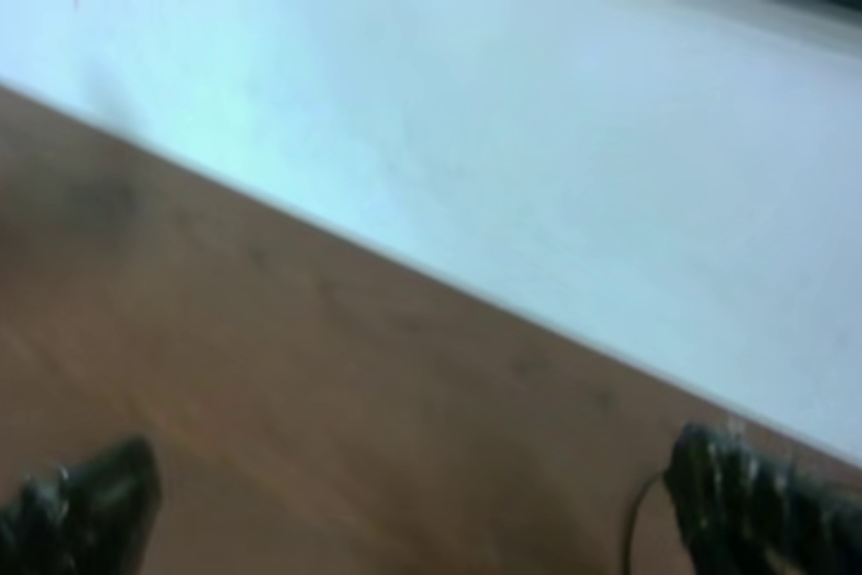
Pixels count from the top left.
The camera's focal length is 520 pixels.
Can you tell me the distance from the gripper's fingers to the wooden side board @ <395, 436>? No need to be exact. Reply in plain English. My estimate: 38 cm.
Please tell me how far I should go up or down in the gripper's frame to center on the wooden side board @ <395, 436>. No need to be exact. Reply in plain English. It's 24 cm down.
